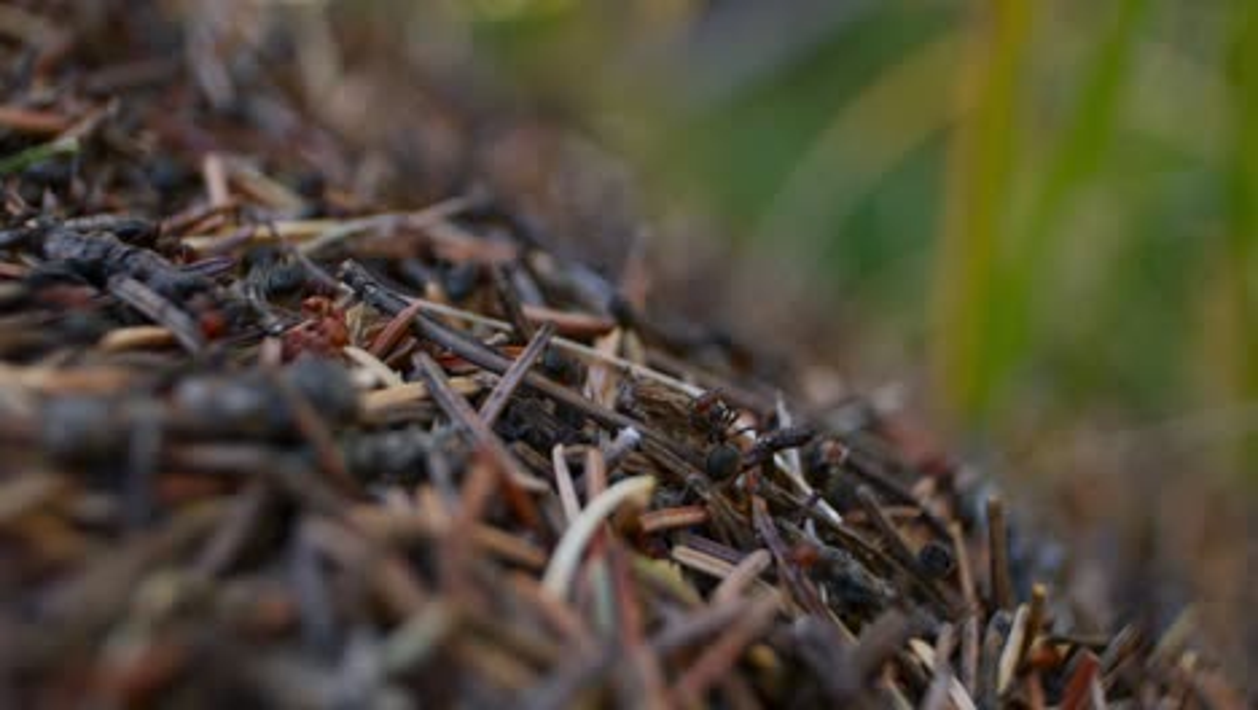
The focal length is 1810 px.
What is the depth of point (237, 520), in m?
0.131
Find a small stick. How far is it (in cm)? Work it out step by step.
Location: (474, 423)
Edges: (417, 359), (533, 488)
Size in the image = √((533 − 417)² + (488 − 359)²) = 173 px
Physical size ≈ 1.5 cm
Depth = focal length × physical size / size in the image = 1810 × 1.5 / 173 = 15.7 cm
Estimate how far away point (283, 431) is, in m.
0.139
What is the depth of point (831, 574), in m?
0.161
